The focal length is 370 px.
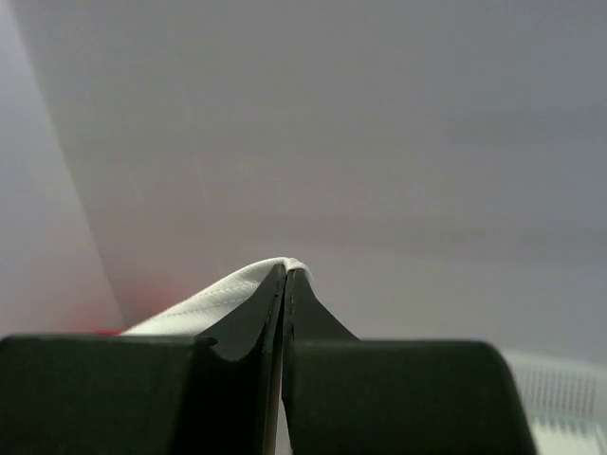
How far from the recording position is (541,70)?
515 millimetres

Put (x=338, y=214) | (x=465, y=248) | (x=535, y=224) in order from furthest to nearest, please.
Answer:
1. (x=338, y=214)
2. (x=465, y=248)
3. (x=535, y=224)

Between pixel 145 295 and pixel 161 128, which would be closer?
pixel 161 128

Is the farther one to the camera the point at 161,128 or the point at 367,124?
the point at 161,128

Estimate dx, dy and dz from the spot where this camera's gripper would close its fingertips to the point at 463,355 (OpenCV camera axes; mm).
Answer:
(21, -5, -116)

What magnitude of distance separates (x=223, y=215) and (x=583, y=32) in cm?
67.2

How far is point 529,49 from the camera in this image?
0.510m

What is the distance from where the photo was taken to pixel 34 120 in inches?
32.48

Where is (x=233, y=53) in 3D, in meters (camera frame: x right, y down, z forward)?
(-0.124, -0.318, 0.653)

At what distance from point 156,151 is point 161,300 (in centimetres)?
41.4

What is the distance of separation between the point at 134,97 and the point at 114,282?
531 mm

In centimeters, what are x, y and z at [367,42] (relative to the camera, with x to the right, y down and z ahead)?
(9.9, -29.7, 57.2)

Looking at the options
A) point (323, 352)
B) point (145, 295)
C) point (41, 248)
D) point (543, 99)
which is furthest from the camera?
point (145, 295)

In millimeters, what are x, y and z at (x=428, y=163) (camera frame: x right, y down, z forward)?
(208, -117, 620)

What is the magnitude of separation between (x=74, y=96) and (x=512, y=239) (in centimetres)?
93.8

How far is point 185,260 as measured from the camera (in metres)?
0.903

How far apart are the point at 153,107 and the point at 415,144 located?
52.7 cm

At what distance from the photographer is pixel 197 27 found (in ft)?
2.154

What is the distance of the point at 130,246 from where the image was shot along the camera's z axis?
950 mm

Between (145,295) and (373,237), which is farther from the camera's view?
(145,295)

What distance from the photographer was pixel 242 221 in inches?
31.42

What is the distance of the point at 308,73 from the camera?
0.624m

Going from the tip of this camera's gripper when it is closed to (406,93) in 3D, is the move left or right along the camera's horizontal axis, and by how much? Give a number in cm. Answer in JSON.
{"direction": "right", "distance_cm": 16.9}

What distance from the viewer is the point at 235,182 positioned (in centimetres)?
76.4

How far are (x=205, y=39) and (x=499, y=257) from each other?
648 millimetres

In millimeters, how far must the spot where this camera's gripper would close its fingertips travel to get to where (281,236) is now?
631

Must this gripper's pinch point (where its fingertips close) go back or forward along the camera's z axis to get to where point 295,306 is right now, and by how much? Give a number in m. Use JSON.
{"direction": "back", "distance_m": 0.051}
